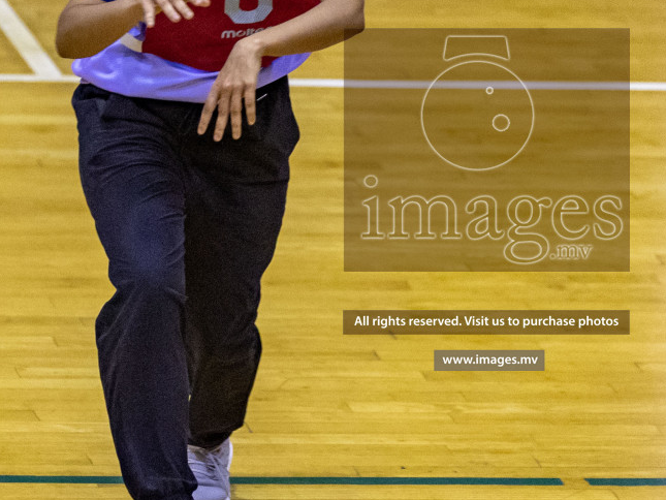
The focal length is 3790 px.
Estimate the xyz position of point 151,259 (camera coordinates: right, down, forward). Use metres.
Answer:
(-0.37, 0.02, 7.73)

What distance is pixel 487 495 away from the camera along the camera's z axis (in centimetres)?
918

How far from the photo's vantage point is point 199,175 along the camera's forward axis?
8220 millimetres

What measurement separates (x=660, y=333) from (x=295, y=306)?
1.08 m

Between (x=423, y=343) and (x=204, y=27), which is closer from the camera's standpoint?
(x=204, y=27)

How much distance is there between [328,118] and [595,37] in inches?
72.4

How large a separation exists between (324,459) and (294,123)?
4.07 ft

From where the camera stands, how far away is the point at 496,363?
415 inches

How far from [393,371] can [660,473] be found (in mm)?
1213

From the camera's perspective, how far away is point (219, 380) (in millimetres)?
8702

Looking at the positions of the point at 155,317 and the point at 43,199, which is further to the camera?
the point at 43,199

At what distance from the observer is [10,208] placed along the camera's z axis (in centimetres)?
1199

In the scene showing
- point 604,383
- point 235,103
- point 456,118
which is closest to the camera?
point 235,103

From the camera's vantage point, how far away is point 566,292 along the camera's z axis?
11.3 meters

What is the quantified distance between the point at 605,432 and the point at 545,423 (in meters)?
0.17

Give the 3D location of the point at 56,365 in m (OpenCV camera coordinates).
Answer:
(-0.75, 0.31, 10.26)

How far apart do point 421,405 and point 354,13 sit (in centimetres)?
244

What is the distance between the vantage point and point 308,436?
9.72 metres

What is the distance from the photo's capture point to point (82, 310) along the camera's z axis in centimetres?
1085

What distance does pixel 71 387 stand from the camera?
33.0 ft

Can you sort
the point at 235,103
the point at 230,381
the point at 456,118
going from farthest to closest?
the point at 456,118 > the point at 230,381 > the point at 235,103

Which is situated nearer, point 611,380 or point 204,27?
point 204,27

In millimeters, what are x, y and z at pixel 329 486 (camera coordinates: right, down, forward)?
(-7, 577, 9274)
